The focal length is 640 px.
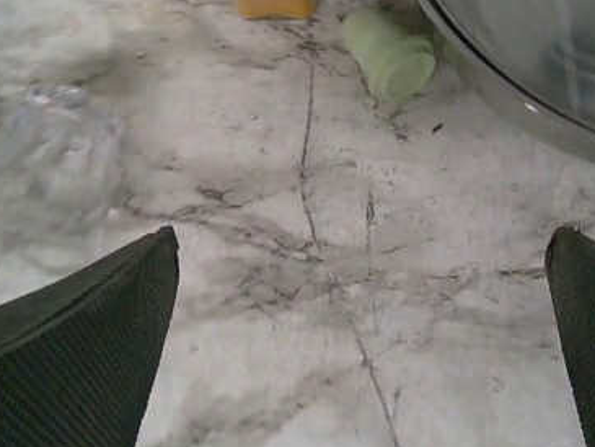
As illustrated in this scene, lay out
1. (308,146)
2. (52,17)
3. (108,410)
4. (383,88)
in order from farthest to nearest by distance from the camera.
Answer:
(52,17) → (308,146) → (383,88) → (108,410)

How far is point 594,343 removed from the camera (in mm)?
115

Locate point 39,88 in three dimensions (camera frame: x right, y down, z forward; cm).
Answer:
(-13.5, -7.1, 34.9)

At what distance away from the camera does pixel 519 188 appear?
304 millimetres

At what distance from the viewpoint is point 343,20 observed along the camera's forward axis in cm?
33.6

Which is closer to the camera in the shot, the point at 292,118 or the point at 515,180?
the point at 515,180

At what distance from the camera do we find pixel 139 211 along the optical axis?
0.325 m

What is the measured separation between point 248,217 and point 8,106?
0.143 meters

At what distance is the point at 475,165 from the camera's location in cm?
31.0

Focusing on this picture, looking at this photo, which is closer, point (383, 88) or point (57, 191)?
point (383, 88)

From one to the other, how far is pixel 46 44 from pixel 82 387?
29.5cm

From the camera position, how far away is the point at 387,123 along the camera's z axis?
1.052 feet

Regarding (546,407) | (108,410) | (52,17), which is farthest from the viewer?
(52,17)

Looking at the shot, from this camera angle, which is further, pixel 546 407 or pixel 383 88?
pixel 383 88

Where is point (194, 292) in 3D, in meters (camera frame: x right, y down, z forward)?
(-0.047, 0.032, 0.312)

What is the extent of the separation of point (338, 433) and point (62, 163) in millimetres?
186

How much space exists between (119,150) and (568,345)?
0.256m

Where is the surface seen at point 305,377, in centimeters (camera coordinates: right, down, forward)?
(0.4, 6.9, 29.6)

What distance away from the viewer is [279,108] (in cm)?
33.0

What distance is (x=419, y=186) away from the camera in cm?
31.1

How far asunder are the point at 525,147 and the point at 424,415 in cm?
13.7

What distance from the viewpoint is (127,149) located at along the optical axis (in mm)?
334
